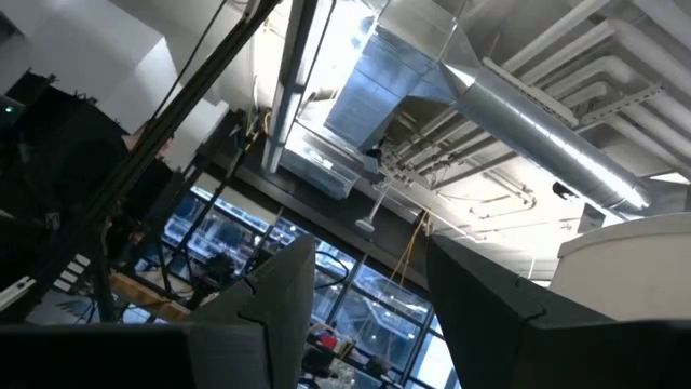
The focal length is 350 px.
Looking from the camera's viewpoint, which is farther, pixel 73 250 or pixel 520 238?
pixel 520 238

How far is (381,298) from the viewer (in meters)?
4.53

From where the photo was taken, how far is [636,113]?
8.217 ft

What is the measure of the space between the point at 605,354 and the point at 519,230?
14.896ft

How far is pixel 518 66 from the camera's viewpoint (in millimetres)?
2585

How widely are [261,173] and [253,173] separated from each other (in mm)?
116

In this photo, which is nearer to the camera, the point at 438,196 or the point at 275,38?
the point at 275,38

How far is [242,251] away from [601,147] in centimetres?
382.4

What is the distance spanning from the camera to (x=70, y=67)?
3.06 metres

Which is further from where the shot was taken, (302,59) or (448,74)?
(302,59)

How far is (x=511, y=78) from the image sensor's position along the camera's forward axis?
8.742 ft

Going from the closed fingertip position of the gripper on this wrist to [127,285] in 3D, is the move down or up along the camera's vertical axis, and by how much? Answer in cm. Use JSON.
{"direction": "down", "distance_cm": 36.8}

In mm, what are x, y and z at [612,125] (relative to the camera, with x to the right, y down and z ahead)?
(2038, -525, 2622)

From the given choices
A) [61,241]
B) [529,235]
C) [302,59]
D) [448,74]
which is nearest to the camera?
[61,241]

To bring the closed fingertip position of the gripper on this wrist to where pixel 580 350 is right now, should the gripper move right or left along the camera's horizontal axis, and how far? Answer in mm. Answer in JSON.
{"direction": "right", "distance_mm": 23}

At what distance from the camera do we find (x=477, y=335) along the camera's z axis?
0.08 m

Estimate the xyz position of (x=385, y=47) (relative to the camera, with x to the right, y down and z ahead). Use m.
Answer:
(0.315, -1.107, 2.606)

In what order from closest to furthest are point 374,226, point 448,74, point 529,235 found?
1. point 448,74
2. point 529,235
3. point 374,226

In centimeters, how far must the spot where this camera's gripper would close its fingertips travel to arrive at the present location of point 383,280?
470.2

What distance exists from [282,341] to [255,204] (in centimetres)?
473.8

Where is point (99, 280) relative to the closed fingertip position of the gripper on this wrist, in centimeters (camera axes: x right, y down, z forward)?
(-49.3, 15.0, 57.6)

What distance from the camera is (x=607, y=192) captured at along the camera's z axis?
8.749 ft

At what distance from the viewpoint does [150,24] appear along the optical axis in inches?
135.83

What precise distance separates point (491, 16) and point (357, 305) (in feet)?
11.27

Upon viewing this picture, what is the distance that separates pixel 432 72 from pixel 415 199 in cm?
222.5

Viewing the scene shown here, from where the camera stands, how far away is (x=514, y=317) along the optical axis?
0.06 metres

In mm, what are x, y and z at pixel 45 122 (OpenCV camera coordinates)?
(-2779, -677, 3230)
